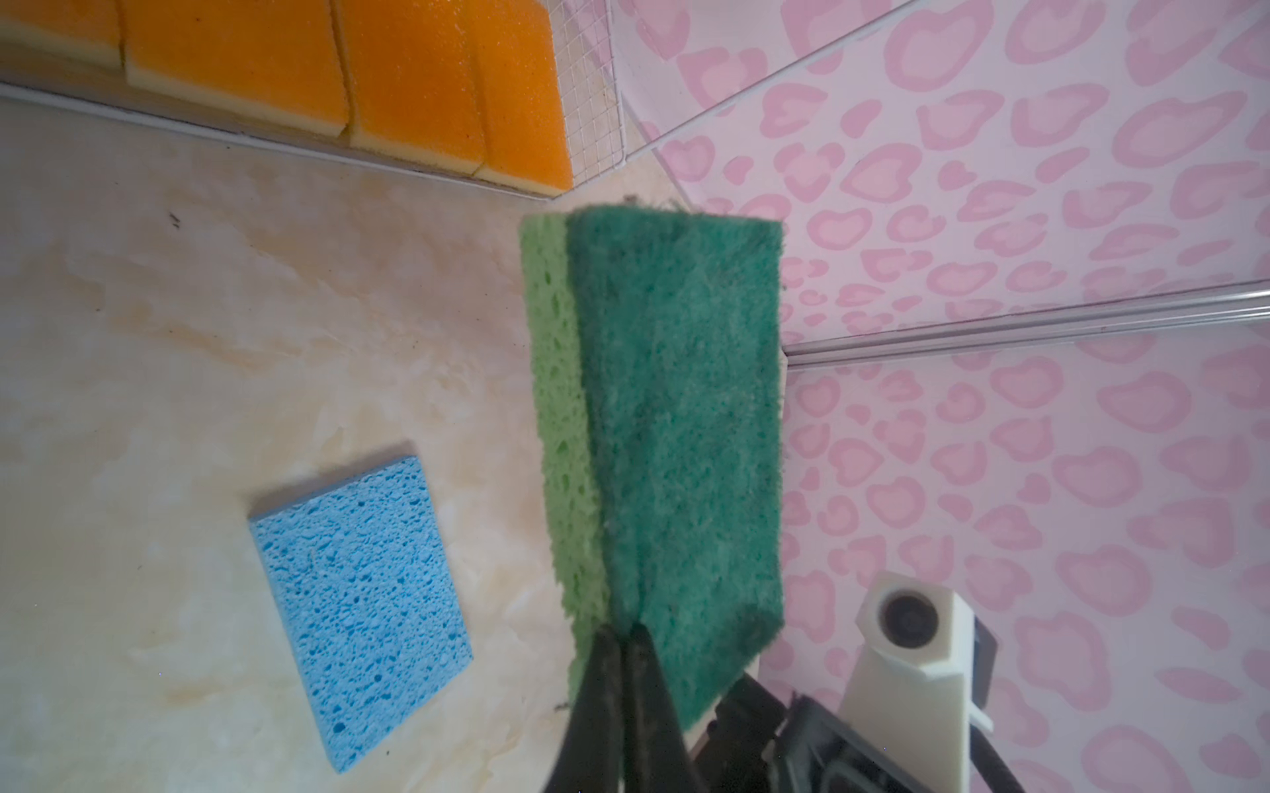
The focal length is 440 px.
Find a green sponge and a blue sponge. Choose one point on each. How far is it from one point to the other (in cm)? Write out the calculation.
Green sponge: at (650, 290), depth ≈ 8.9 cm
Blue sponge: at (350, 546), depth ≈ 21.8 cm
Gap in the image plane ≈ 16.4 cm
Depth gap = 21.8 - 8.9 = 12.9 cm
Total distance = √(gap in the image plane² + depth gap²) = √(16.4² + 12.9²) = 20.9 cm
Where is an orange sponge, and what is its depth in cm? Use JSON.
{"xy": [240, 56], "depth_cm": 17.7}
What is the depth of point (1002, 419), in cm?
59.8
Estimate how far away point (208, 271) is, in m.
0.191
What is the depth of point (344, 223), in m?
0.234
